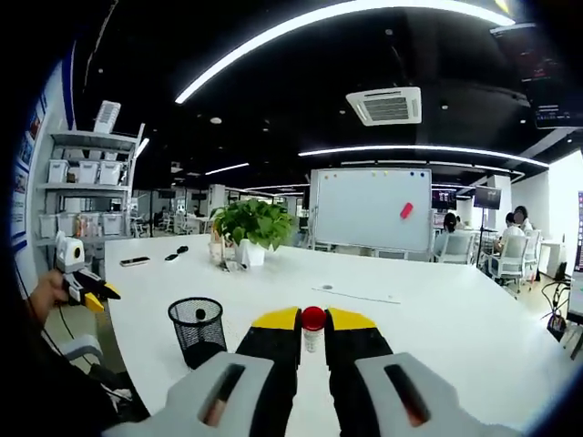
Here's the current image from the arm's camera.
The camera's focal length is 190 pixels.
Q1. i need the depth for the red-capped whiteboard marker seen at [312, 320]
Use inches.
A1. Around 4.0 inches.

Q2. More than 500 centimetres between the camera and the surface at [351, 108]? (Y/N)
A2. N

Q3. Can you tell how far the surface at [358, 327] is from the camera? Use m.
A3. That's 0.080 metres.

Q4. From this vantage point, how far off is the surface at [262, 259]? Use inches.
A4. Close to 35.2 inches.

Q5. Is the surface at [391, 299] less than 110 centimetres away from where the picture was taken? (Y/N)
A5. Y

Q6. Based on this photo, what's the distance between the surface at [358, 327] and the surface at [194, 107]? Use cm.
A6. Best guess: 363.1 centimetres.

